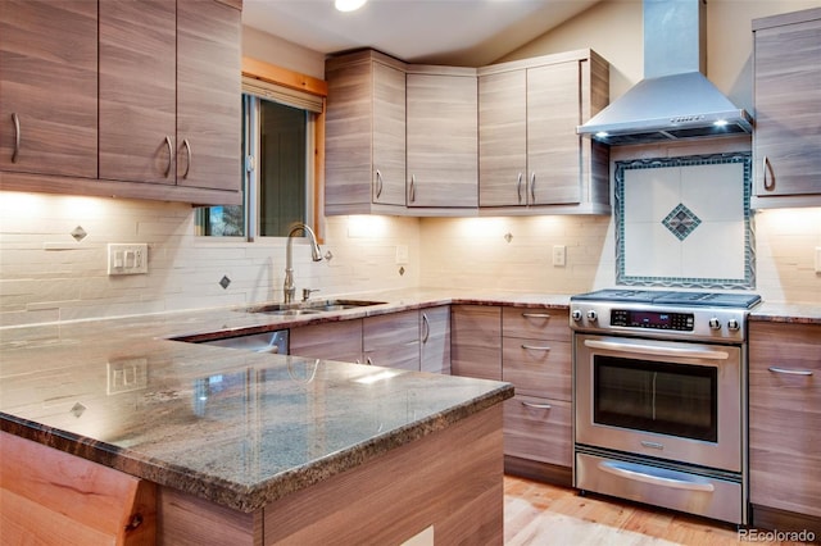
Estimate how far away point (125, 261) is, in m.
2.64
